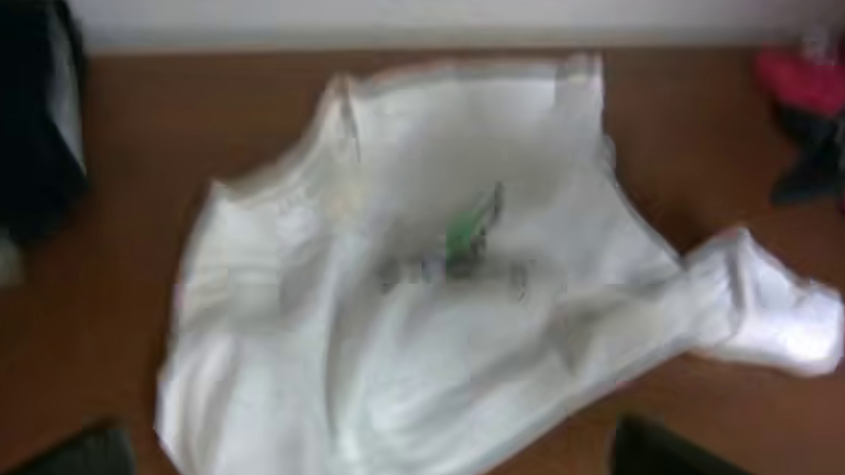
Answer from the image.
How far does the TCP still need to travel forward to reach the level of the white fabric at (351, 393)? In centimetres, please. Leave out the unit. 18.3
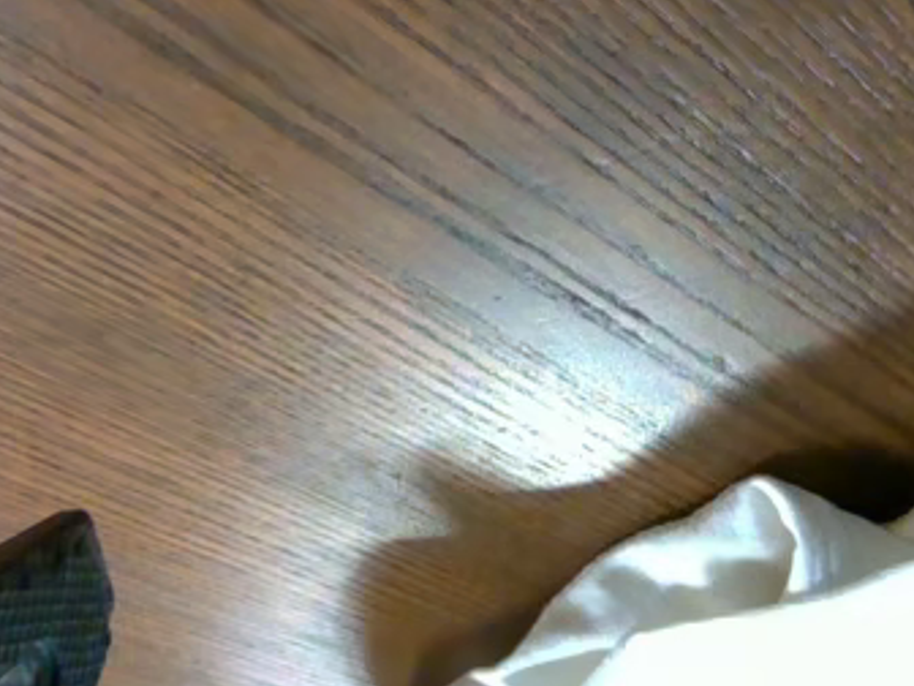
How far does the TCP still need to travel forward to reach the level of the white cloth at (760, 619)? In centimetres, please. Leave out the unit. 2.9
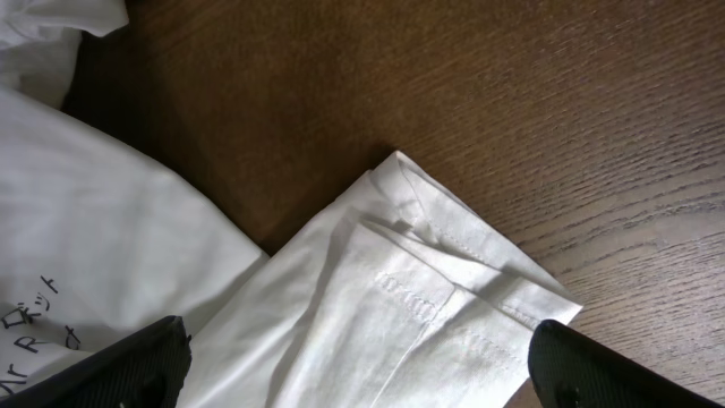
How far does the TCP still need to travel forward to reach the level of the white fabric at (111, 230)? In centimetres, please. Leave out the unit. 10.0
